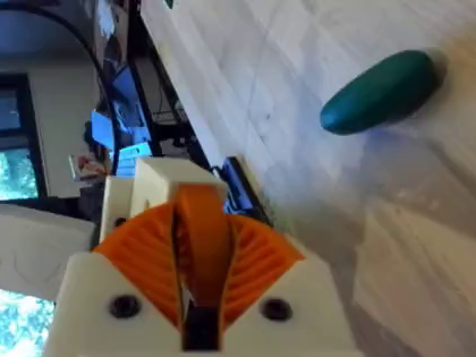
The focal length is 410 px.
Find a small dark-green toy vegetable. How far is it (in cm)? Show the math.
Pixel: (381, 92)
Edges: (327, 130), (435, 62)
Apparent size = √((435 − 327)² + (130 − 62)²) = 128 px
True size ≈ 7.7 cm
Depth = focal length × true size / apparent size = 410 × 7.7 / 128 = 24.7 cm
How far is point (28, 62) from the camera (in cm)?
417.7
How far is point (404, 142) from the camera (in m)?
0.263
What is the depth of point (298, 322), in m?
0.111
